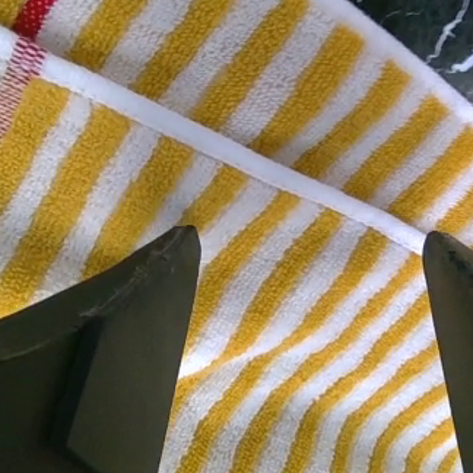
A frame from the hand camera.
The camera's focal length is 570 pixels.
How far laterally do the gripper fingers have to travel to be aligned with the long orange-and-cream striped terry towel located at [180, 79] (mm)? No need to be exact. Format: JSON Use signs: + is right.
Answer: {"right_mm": -32}
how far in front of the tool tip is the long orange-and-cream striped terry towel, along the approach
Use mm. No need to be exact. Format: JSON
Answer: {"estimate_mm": 26}
